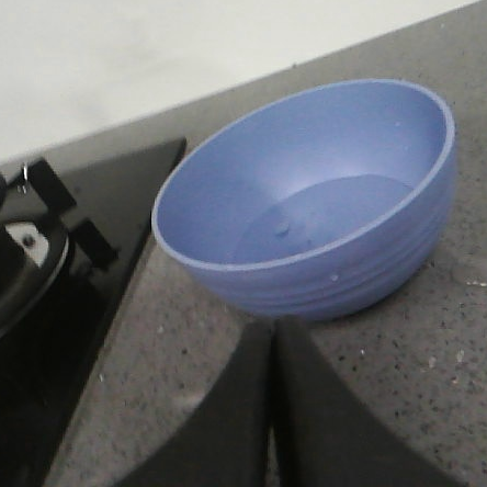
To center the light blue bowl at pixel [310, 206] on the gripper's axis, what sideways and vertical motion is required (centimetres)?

You'd move 2.4 cm to the right and 4.0 cm down.

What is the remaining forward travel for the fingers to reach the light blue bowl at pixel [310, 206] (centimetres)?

About 20.8 cm, forward only.

